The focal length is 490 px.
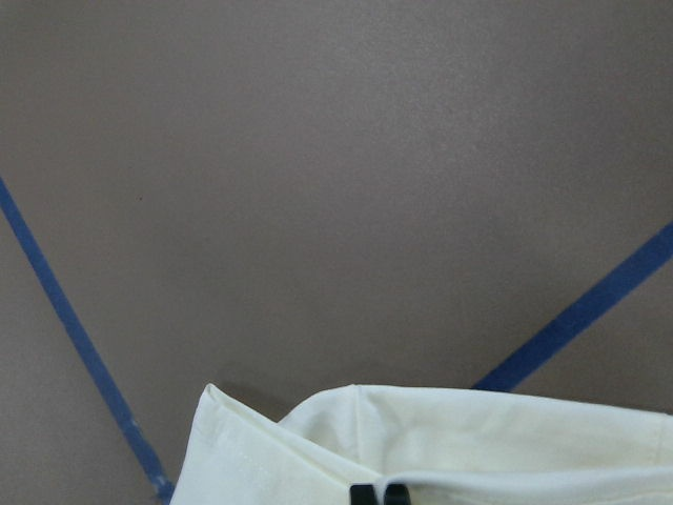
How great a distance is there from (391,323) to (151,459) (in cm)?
13.7

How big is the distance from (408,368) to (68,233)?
0.209 m

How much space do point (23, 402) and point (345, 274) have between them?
20.0 cm

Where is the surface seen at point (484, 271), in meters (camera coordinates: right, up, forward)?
(0.061, -0.009, 0.201)

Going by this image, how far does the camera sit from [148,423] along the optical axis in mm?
242

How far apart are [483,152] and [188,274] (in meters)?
0.155

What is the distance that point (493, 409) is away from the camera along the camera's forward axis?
18.1 centimetres

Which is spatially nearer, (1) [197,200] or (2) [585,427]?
(2) [585,427]

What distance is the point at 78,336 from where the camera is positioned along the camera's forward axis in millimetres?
266

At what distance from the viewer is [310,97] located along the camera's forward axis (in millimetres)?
244

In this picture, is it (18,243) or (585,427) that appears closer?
(585,427)

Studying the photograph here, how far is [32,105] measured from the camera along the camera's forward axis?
0.309 m

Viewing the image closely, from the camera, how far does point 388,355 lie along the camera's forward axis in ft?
0.684

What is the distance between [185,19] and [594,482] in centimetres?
29.8

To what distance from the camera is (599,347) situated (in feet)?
0.599

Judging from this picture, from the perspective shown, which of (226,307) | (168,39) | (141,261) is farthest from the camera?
(168,39)

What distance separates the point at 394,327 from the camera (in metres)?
0.210

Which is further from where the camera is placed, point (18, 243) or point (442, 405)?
point (18, 243)

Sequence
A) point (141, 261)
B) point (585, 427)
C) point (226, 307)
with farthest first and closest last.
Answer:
point (141, 261), point (226, 307), point (585, 427)

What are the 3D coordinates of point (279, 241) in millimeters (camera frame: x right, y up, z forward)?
(-28, 5, 236)

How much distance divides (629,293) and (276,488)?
159 millimetres

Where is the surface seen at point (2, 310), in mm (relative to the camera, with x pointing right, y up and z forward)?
(-199, -36, 287)

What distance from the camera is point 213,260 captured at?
246mm
